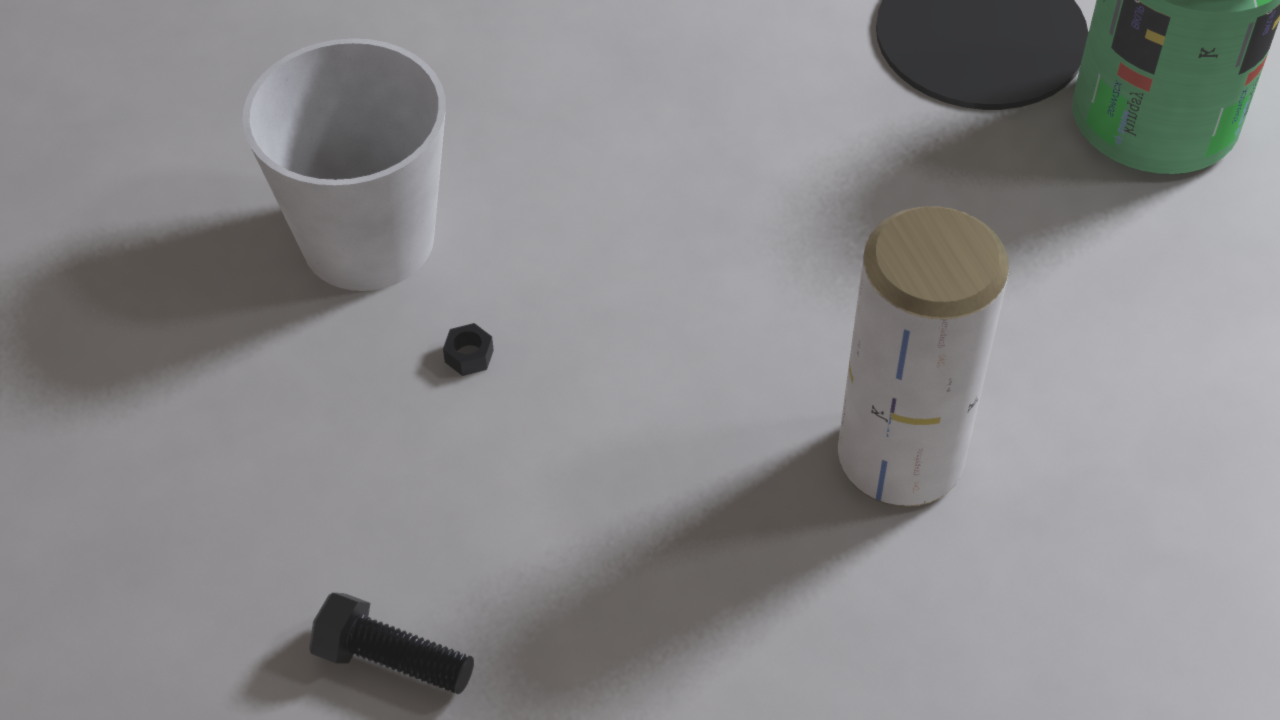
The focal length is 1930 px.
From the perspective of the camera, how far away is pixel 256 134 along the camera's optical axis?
2.700ft

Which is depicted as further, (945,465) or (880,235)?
(945,465)

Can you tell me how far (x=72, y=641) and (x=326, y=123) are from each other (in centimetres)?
25.5

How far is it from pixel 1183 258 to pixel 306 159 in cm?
40.0

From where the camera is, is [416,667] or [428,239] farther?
[428,239]

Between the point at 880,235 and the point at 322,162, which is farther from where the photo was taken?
the point at 322,162

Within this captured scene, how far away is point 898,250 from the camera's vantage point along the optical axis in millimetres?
707

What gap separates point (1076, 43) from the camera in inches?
37.60

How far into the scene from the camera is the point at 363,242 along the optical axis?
2.735 ft

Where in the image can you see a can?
[919, 352]

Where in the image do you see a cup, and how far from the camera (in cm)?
[350, 136], 87.8 cm

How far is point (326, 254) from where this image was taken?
84.6 centimetres

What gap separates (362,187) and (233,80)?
0.186 meters

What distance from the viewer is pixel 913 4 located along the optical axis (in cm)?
97.2

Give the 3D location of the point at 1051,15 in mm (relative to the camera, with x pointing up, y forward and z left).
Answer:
(172, 967, -206)

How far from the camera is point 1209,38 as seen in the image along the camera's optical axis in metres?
0.831

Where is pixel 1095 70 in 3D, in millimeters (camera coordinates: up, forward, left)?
(133, 886, -209)

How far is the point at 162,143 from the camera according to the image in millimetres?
924

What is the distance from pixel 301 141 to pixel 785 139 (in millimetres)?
229
